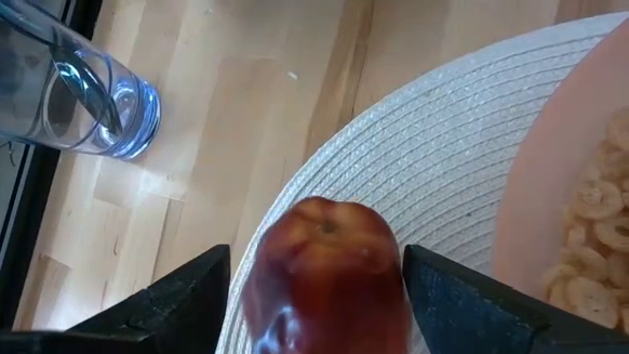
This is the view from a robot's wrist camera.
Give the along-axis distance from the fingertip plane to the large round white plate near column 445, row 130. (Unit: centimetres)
6.6 centimetres.
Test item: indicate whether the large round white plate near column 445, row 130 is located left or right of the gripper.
Right.
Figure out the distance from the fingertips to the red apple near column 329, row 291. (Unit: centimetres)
1.5 centimetres.
